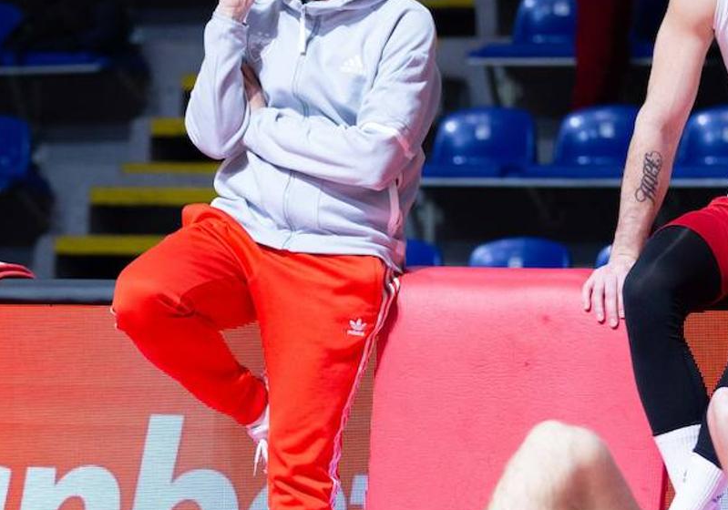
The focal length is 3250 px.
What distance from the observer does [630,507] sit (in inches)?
201

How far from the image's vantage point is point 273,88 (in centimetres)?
773

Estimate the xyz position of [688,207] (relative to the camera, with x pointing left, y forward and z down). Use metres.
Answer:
(-1.37, 13.68, -0.20)

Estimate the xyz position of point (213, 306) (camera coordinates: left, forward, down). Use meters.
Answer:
(0.35, 7.51, 0.12)

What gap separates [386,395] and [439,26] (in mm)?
9499

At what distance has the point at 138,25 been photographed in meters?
17.9

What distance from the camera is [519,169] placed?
46.6ft

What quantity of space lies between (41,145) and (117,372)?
30.2 ft

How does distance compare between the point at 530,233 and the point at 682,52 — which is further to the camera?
the point at 530,233

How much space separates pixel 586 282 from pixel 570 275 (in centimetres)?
17

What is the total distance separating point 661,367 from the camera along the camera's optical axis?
6.81m

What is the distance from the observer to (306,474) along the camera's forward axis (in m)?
7.22

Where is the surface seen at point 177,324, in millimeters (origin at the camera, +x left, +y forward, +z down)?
(423, 7361, 158)

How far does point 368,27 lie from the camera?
764 cm

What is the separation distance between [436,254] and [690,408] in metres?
5.98

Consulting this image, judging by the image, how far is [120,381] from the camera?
831 cm

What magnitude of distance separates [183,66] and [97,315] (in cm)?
881

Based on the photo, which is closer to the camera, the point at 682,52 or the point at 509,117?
the point at 682,52

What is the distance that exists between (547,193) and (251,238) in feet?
23.3

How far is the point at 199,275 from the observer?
291 inches

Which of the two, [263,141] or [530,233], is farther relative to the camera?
[530,233]
